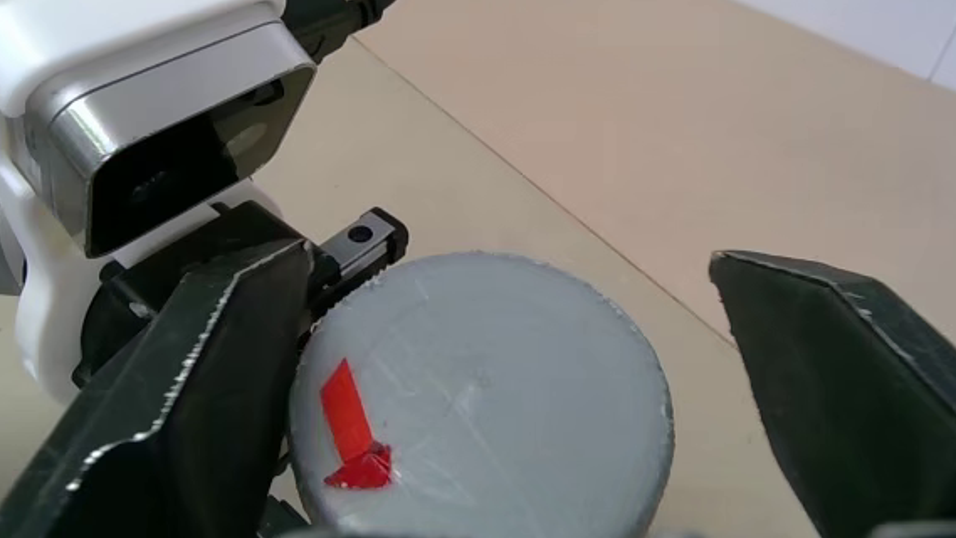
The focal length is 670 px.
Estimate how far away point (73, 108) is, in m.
0.094
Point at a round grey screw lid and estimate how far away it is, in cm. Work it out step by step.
Position in the image: (514, 395)
Opposite edges: (304, 352), (667, 470)
Apparent size = sqrt((667 - 304)^2 + (470 - 352)^2) = 382 px
Actual size ≈ 4.9 cm
Distance = focal length * actual size / apparent size = 670 * 4.9 / 382 = 8.6 cm
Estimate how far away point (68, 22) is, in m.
0.096
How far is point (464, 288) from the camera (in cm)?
9.2
